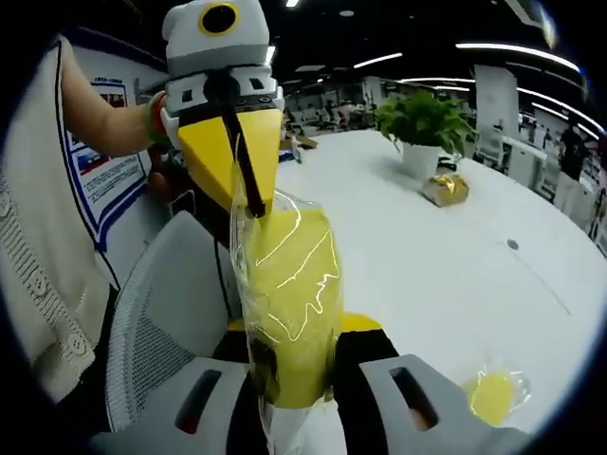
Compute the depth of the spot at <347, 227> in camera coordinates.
46 centimeters
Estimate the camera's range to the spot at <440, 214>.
44 centimeters
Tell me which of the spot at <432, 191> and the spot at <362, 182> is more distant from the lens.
the spot at <362, 182>
